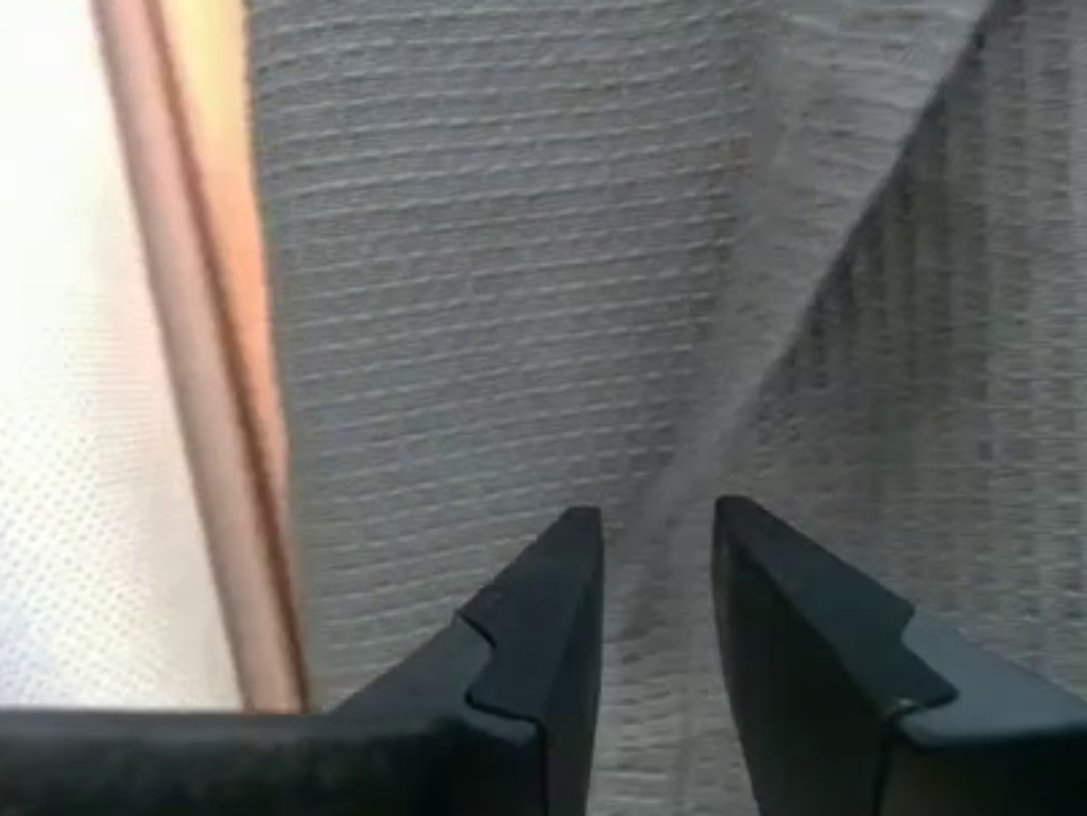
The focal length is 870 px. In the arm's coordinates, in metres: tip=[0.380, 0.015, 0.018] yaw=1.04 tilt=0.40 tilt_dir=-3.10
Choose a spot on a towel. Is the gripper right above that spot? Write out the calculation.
Towel: at (658, 479)
Going straight down, the gripper lands at: (685, 518)
Error right in the picture ≈ -0.004 m
Error up in the picture ≈ 0.006 m
Picture right, in the arm's axes = (cos(yaw), sin(yaw)) = (cos(1.04), sin(1.04)) = (0.506, 0.862)
Picture up, in the arm's axes = (-sin(yaw), cos(yaw)) = (-0.862, 0.506)
Move = error right × picture right + error up × picture up = -0.004 × (0.506, 0.862) + 0.006 × (-0.862, 0.506) = (-0.007, 0.000) m
Goal = tip + move = (0.380, 0.015) + (-0.007, 0.000) = (0.373, 0.015) m
Distance to move = √((-0.007)² + 0.000²) = 0.007 m
Lined up (within 0.02 m)? 0.007 < 0.02, so yes
